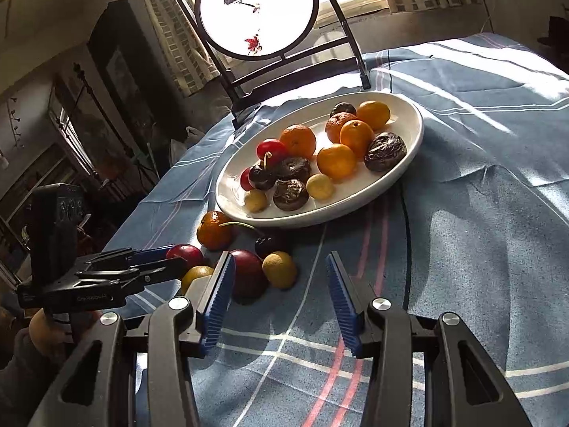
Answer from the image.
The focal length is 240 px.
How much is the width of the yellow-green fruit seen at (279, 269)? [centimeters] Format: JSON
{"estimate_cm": 2.4}
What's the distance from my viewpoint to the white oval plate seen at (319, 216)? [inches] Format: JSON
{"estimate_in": 7.0}
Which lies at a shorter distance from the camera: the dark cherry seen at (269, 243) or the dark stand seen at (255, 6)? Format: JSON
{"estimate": "dark cherry"}
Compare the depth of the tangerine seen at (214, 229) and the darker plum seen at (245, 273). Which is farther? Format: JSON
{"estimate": "tangerine"}
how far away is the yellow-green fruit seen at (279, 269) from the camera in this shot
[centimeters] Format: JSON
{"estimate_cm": 17.4}
